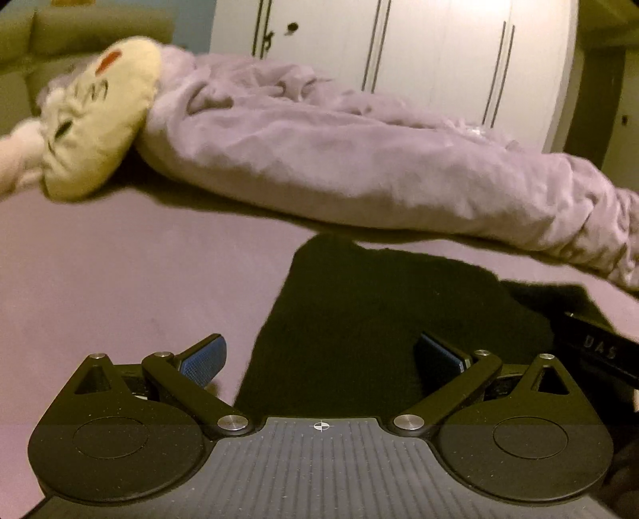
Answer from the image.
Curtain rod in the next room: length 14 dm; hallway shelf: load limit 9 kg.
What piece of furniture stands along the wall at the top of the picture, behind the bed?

It is a white wardrobe with several doors.

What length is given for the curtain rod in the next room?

14 dm

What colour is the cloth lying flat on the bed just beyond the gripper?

The cloth is black.

How far off is the yellow plush toy at (100, 120) from whoever took this picture?

I'd say 282 millimetres.

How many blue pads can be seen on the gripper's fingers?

There are two blue pads.

